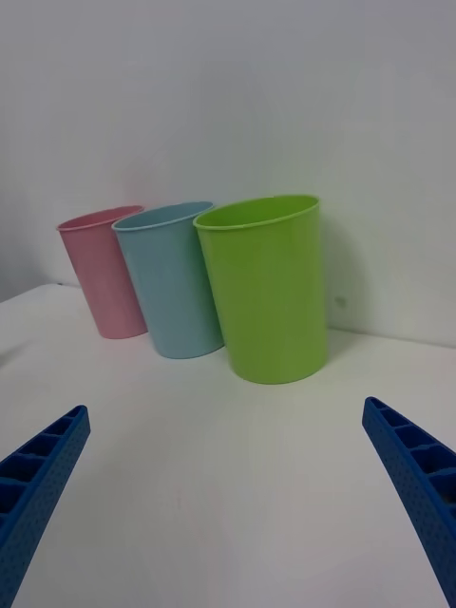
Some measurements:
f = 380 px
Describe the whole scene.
Three open containers, pink, light blue and lime green, stand in a row on a white surface against a pale wall. The tips of two blue gripper fingers show at the lower left and right edges.

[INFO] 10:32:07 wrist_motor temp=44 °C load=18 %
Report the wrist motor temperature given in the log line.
44 °C

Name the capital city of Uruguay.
Montevideo

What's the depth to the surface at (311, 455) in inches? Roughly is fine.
15

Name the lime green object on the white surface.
A bin or cup-like container

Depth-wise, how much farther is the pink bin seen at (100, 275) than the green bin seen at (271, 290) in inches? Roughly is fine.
8

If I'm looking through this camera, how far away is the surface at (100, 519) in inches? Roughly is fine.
15

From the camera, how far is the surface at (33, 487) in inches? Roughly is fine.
4

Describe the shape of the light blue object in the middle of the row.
It is a tapered cylinder that is wider at its open top than at its base.

